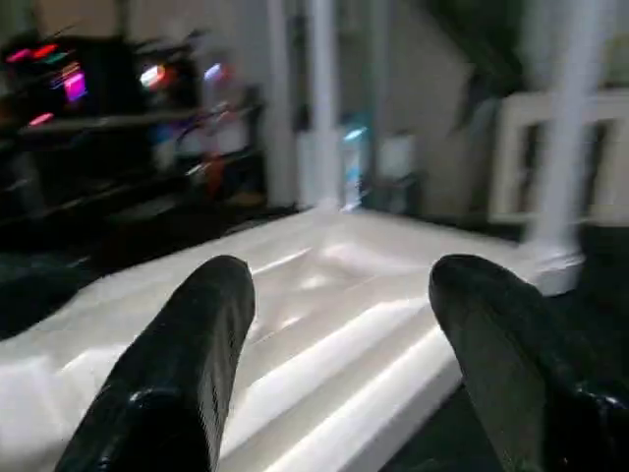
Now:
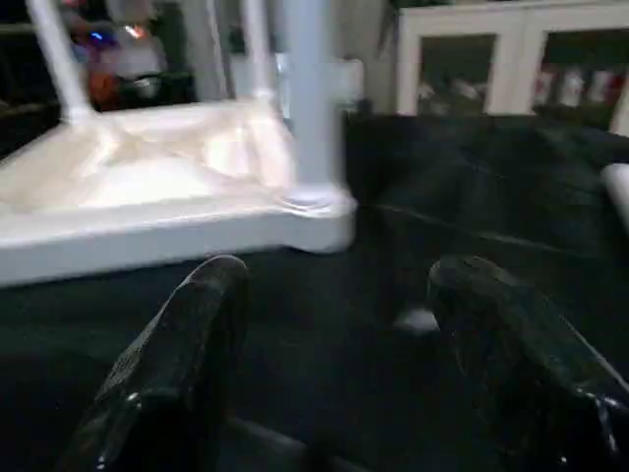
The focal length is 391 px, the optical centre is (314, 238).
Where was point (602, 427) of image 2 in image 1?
on the gripper
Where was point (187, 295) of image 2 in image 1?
on the gripper
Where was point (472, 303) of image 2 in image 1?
on the gripper
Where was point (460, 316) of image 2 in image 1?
on the gripper
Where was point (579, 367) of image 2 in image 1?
on the gripper
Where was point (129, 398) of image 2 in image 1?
on the gripper
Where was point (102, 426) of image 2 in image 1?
on the gripper
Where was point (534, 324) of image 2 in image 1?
on the gripper
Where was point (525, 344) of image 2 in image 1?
on the gripper
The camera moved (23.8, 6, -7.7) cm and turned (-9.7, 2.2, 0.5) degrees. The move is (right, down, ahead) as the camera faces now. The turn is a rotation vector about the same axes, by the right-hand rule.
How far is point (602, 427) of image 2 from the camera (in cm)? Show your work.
Same point in image 1: it moves with the camera, so can't triangulate
Depth by eye ≈ 5.4 cm
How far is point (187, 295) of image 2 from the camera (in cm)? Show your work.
Same point in image 1: it moves with the camera, so can't triangulate
Depth by eye ≈ 7.5 cm
